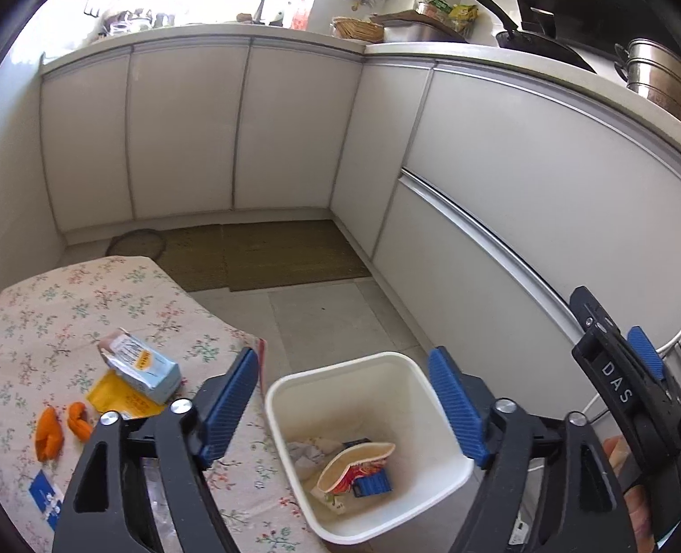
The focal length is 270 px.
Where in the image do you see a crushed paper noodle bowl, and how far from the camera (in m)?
[356,463], 0.376 m

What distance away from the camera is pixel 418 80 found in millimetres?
563

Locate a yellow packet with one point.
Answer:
(115, 402)

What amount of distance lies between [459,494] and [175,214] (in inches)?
48.80

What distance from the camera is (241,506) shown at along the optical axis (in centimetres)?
18.9

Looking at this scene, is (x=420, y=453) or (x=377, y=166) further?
(x=377, y=166)

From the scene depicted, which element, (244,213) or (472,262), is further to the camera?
(244,213)

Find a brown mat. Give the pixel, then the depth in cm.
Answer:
(266,253), 94.6 cm

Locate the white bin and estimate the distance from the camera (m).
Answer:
(457, 474), 0.262 m

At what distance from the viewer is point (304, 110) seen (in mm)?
826

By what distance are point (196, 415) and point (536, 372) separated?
525 millimetres

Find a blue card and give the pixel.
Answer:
[45, 497]

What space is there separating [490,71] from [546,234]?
13.85 inches

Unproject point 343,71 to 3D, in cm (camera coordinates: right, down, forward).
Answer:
(0.6, -72.0, 76.4)

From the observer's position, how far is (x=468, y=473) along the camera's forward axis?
0.248 metres

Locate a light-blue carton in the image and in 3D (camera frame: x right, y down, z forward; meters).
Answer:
(140, 366), at (-0.239, 0.106, 0.250)

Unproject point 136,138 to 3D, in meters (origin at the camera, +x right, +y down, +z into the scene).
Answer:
(-0.674, -0.460, 0.631)

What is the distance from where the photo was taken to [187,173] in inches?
31.69

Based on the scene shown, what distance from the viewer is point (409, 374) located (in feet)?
1.253

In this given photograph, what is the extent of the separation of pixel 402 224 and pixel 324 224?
0.523 metres

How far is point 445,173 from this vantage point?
554mm

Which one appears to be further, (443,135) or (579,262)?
(443,135)

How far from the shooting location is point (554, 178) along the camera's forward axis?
1.070 ft
